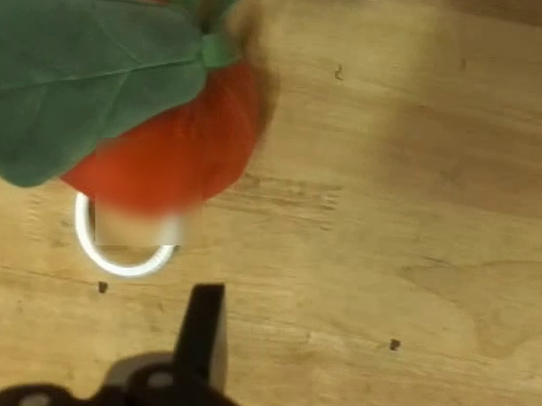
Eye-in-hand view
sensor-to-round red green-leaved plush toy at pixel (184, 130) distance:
23 centimetres
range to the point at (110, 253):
33 centimetres
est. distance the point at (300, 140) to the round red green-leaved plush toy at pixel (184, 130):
8 centimetres
